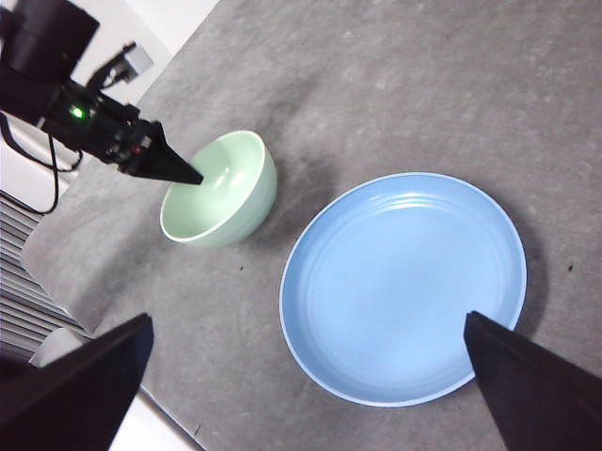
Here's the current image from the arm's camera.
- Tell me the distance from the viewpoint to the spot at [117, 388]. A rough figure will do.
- approx. 0.10 m
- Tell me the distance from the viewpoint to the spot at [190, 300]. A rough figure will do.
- approx. 0.46 m
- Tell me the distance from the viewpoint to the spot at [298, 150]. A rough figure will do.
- approx. 0.51 m
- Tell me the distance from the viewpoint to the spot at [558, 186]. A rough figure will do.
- approx. 0.33 m
